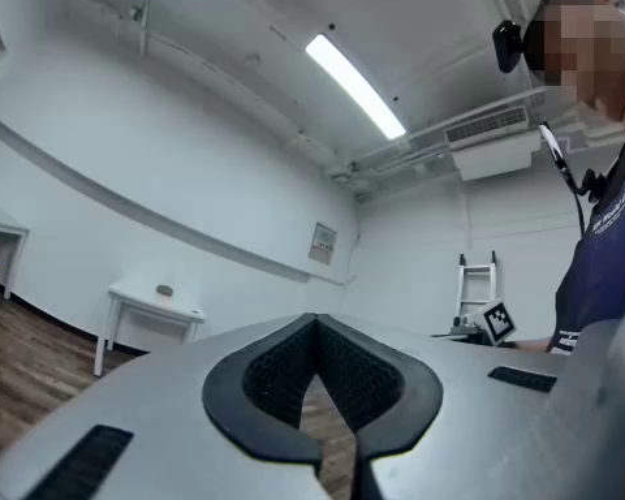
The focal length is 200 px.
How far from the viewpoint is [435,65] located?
4.346 feet

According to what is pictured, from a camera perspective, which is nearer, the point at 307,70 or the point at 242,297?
the point at 307,70

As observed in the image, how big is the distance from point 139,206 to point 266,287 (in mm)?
1955

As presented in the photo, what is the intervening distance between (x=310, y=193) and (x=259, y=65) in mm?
2039

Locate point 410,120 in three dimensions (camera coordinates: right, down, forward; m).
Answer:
(1.367, -1.737, 2.161)

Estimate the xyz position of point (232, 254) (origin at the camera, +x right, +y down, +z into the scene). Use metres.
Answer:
(-1.065, 0.078, 2.527)

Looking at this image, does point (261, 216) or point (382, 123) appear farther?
point (261, 216)

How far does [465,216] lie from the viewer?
2345 mm

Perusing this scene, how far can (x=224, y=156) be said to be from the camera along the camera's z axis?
2251 millimetres

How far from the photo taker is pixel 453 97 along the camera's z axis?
1.62m

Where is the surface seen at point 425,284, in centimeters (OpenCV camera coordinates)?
(159.2, 52.5, 259.7)

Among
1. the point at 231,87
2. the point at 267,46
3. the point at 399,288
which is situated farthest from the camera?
the point at 399,288

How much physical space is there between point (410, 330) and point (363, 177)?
101.08 inches

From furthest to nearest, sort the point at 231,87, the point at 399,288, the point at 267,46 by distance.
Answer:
the point at 399,288
the point at 231,87
the point at 267,46

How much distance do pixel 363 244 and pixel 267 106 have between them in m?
2.81

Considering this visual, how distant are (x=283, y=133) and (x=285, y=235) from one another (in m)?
1.57

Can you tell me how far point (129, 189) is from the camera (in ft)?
5.22

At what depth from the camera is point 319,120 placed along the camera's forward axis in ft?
8.23

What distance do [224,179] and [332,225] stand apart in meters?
1.98

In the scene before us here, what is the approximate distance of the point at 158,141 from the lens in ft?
5.63

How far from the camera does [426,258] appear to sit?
2.68 m

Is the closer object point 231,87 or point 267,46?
point 267,46

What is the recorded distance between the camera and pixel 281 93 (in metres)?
2.15
